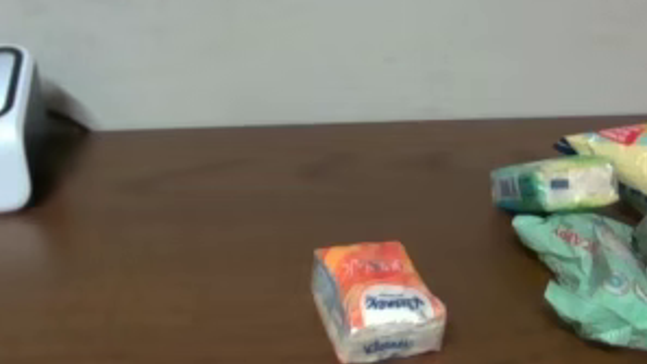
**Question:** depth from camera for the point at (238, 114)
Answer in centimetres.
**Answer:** 61.8 centimetres.

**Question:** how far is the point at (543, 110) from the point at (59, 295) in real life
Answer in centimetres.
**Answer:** 43.6 centimetres.

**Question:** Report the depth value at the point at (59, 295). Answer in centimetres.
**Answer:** 41.1 centimetres.

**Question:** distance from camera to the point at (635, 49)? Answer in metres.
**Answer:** 0.615 metres.

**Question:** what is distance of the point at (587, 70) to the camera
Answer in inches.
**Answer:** 24.4 inches.

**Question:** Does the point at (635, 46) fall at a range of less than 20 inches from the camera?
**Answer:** No.

